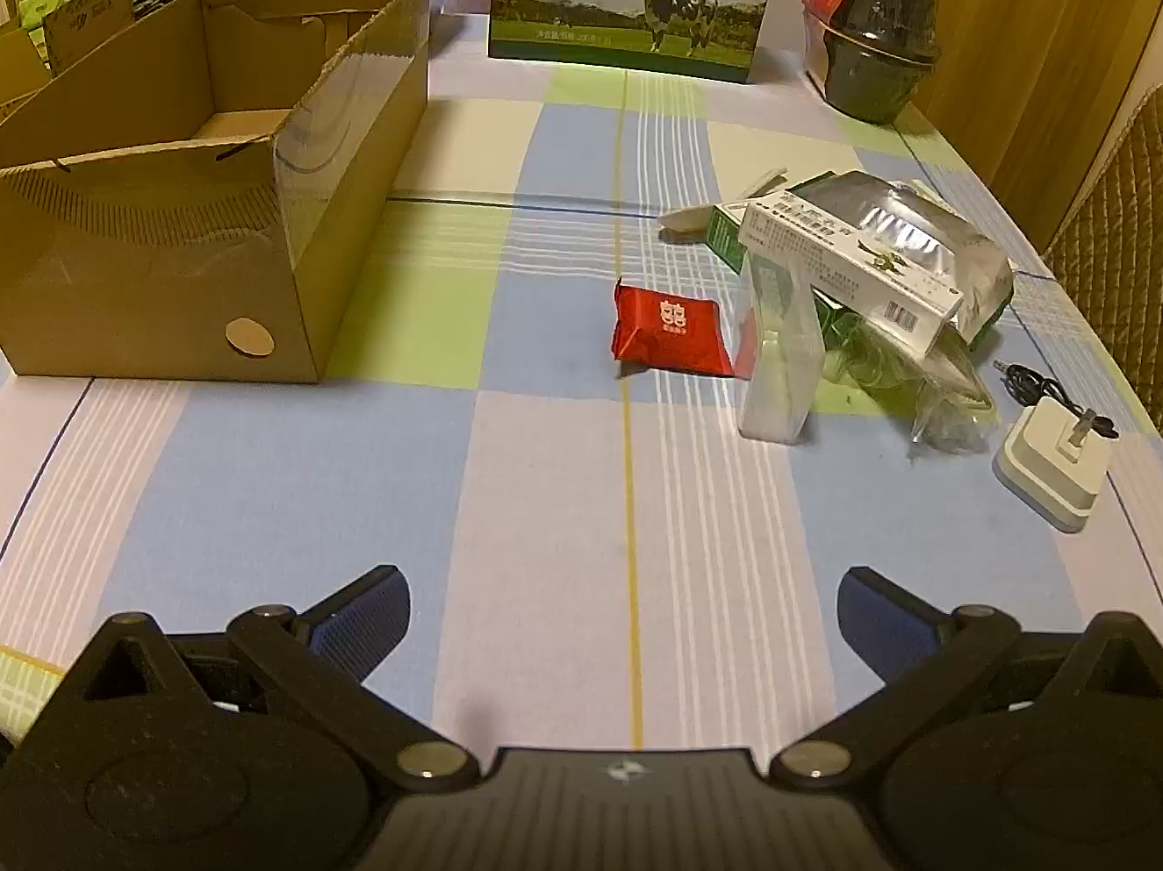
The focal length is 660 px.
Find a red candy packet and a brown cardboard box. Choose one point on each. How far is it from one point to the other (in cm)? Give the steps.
Red candy packet: pixel (669, 331), depth ≈ 31.4 cm
Brown cardboard box: pixel (176, 209), depth ≈ 20.2 cm
Offset across the image ≈ 19.9 cm
Depth offset = 31.4 - 20.2 = 11.2 cm
Total distance = √(offset across the image² + depth offset²) = √(19.9² + 11.2²) = 22.8 cm
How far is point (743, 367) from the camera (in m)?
0.310
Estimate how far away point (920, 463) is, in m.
0.306
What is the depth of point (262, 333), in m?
0.256
